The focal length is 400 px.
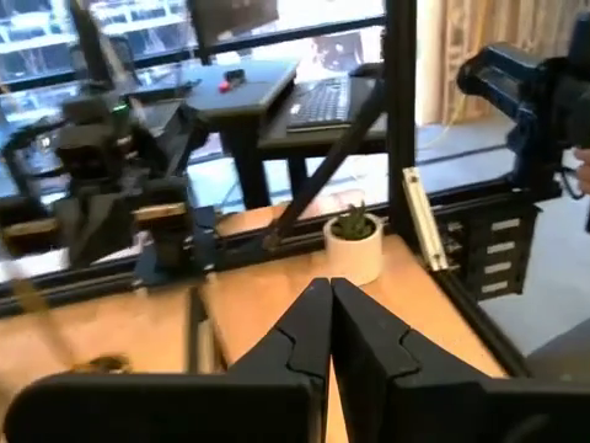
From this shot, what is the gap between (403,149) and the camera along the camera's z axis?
0.576m

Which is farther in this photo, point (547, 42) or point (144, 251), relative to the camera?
point (547, 42)

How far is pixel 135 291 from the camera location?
591mm

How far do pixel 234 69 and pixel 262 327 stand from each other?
36.97 inches

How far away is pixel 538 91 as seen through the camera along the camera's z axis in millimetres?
596

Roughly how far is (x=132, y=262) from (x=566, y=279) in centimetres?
174.5

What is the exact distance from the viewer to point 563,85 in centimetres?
56.1

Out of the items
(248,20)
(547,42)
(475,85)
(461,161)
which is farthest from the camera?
(547,42)

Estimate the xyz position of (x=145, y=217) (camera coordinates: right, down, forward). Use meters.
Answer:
(-0.151, -0.004, 0.398)

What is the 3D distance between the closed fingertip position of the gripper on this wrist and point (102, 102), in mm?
395

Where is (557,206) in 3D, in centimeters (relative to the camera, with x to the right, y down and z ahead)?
(141.3, -8.2, 214.6)

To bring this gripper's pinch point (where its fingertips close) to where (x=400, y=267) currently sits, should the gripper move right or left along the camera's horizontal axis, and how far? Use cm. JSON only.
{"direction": "right", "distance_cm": 14.3}

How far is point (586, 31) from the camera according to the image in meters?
0.497

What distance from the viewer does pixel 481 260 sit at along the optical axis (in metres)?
0.689

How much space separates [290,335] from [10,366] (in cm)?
59.5

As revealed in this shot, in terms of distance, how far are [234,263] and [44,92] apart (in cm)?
313.9

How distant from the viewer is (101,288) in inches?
23.68

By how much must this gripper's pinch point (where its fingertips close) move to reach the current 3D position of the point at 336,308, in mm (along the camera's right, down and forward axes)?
(0, -1, -23)

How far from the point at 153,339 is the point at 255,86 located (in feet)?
2.374

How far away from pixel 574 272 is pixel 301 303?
201.1 centimetres

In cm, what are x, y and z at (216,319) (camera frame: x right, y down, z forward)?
(-10.5, 13.1, 53.1)

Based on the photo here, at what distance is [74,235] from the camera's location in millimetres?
354

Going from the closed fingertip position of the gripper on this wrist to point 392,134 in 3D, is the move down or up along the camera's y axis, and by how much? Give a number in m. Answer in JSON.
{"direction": "up", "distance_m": 0.143}

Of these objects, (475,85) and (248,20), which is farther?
(248,20)

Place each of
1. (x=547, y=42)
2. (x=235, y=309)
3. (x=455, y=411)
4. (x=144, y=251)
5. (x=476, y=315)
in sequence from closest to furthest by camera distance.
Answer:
(x=455, y=411), (x=476, y=315), (x=235, y=309), (x=144, y=251), (x=547, y=42)

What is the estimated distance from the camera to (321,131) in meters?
0.906

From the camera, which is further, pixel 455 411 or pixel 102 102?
pixel 102 102
